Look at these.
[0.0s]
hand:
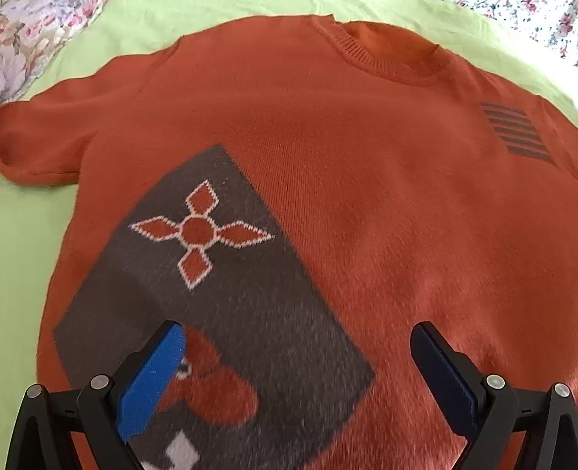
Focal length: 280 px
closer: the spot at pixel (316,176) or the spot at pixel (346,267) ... spot at pixel (346,267)
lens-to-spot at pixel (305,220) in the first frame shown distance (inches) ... 6.0
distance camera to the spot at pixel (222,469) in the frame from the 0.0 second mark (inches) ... 3.7
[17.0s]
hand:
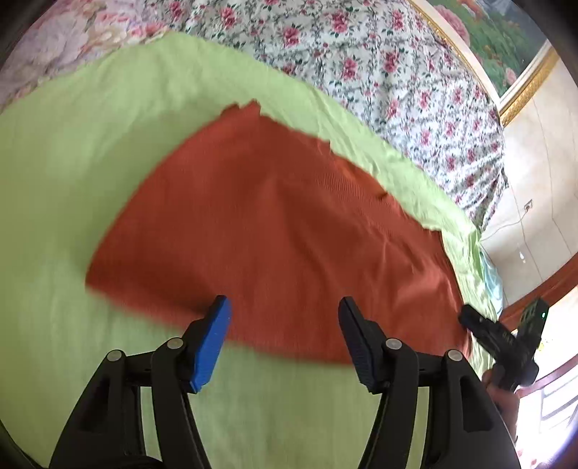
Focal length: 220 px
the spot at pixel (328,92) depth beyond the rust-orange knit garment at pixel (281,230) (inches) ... 9.4
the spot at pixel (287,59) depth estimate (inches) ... 14.8
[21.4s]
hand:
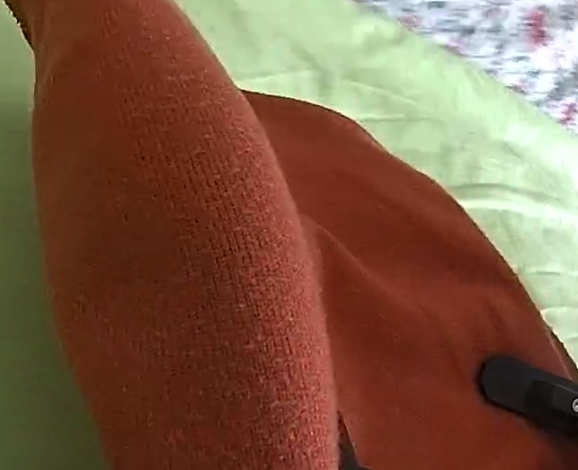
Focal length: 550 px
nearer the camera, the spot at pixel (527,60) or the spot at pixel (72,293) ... spot at pixel (72,293)
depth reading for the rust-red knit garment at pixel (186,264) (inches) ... 3.5
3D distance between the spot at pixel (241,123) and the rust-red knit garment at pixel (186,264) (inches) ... 1.3
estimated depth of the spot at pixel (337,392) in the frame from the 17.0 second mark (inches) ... 6.4
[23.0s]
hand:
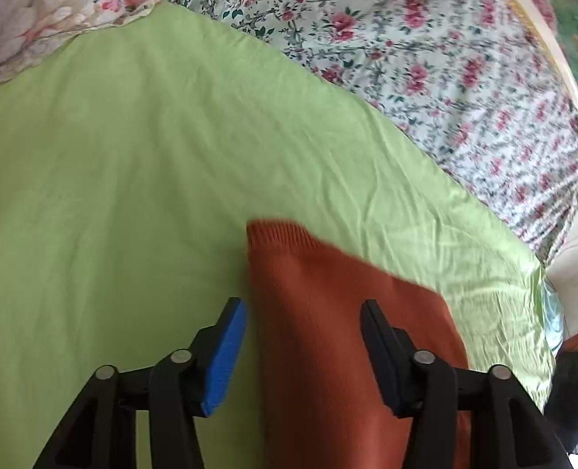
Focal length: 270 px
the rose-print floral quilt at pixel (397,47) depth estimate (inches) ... 13.2
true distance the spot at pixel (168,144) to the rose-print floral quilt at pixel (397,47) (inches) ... 14.7
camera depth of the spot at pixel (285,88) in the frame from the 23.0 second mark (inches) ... 12.9
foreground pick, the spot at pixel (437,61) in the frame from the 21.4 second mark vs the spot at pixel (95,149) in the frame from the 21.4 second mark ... spot at pixel (95,149) in the frame from the 21.4 second mark
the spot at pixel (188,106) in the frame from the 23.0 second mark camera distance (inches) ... 9.4
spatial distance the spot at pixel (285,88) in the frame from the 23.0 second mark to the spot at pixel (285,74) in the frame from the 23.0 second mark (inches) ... 1.4
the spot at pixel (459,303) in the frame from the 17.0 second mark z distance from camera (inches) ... 12.4
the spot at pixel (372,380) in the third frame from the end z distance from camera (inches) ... 2.5
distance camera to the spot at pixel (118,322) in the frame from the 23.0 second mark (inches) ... 5.3
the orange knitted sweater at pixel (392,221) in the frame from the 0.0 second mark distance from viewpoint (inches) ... 6.3
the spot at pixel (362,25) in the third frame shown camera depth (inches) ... 21.1
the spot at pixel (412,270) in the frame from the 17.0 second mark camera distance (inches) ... 11.4
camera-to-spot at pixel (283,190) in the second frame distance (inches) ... 8.9
